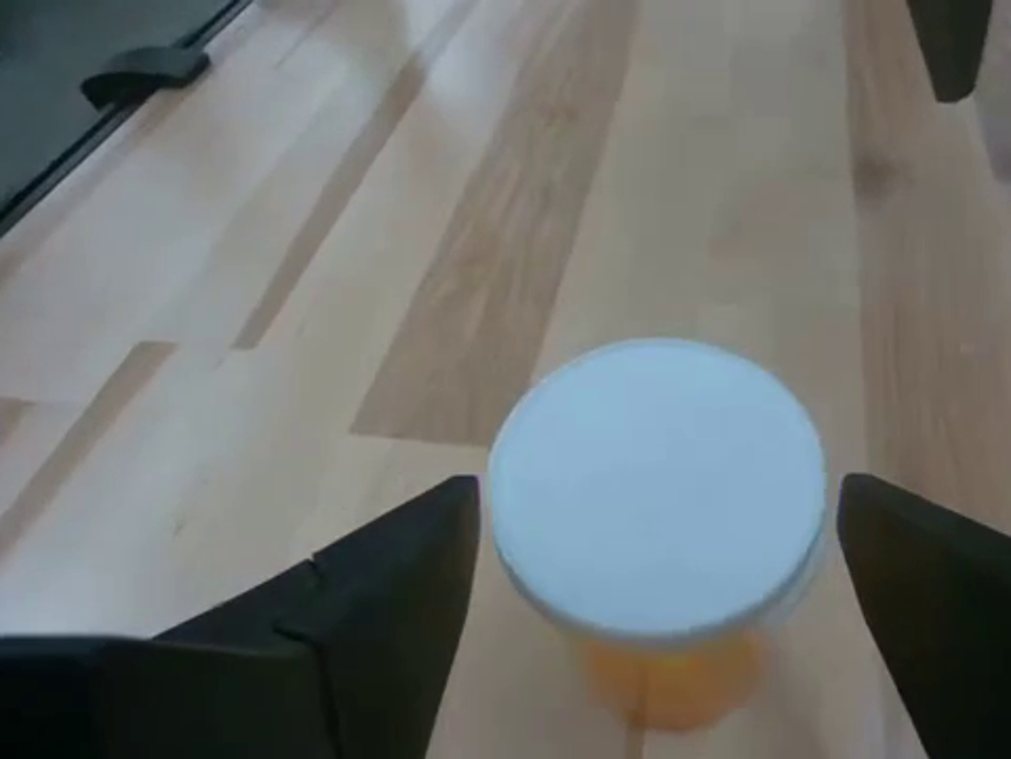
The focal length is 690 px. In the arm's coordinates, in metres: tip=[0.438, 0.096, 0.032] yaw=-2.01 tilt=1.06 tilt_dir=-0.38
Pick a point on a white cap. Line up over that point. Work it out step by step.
White cap: pixel (658, 473)
Going straight down, the gripper lands at: (662, 500)
Error right in the image: about 0.000 m
Error up in the image: about -0.007 m (measured in the arm's xy plane; from this camera angle, the point appears above the landing spot)
Image right, in the arm's axes = (cos(yaw), sin(yaw)) = (cos(-2.01), sin(-2.01)) = (-0.425, -0.905)
Image up, in the arm's axes = (-sin(yaw), cos(yaw)) = (0.905, -0.425)
Move = error right * image right + error up * image up = 0.000 * (-0.425, -0.905) + (-0.007) * (0.905, -0.425) = (-0.006, 0.003) m
Target = tip + move = (0.438, 0.096) + (-0.006, 0.003) = (0.432, 0.099) m
Distance to move = sqrt((-0.006)^2 + 0.003^2) = 0.007 m
Lined up already (within 0.02 m)? 0.007 < 0.02, so yes
